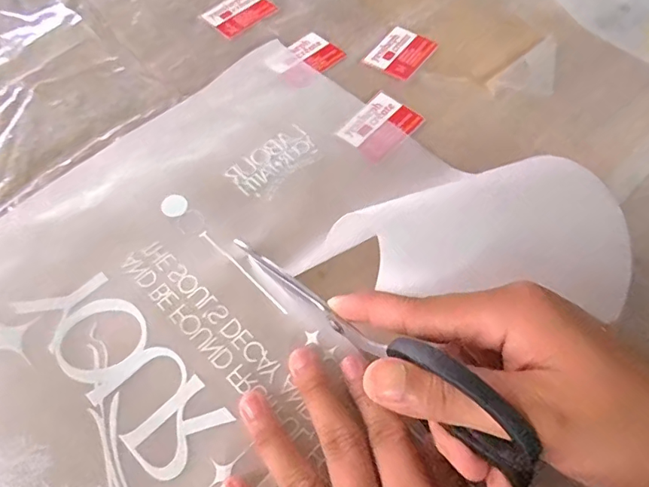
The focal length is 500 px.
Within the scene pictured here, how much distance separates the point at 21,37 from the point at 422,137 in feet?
1.014

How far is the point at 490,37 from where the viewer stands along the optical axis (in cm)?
38.2

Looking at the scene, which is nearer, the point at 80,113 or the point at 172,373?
the point at 172,373

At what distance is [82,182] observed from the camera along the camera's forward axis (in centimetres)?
30.6

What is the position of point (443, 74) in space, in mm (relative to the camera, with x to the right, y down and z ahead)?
(87, -124, 364)

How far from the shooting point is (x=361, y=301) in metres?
0.225

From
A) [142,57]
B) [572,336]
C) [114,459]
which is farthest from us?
[142,57]

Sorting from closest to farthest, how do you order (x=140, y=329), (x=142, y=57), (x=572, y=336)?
(x=572, y=336) → (x=140, y=329) → (x=142, y=57)

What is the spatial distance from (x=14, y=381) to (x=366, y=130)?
9.82 inches

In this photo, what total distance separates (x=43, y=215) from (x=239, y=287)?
0.126 meters

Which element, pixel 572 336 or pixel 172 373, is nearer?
pixel 572 336

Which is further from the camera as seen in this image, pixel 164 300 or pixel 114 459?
pixel 164 300

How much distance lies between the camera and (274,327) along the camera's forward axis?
26.7cm

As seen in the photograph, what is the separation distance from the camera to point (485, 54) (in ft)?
1.228

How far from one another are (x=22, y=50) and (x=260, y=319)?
0.280 metres

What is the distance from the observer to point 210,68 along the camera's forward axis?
364 millimetres

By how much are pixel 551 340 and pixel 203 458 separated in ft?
0.540

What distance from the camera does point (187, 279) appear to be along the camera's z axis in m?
0.276

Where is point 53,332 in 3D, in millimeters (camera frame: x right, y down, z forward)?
(-141, 46, 259)

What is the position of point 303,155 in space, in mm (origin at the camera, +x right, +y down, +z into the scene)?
(-14, -57, 324)

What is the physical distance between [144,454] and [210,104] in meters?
0.222

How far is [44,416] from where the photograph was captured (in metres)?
0.237

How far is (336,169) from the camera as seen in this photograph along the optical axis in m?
0.320
